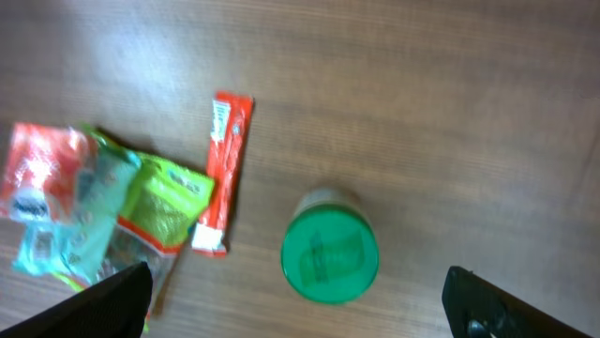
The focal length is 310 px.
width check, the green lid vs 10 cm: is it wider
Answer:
no
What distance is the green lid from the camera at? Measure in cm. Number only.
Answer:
19.9
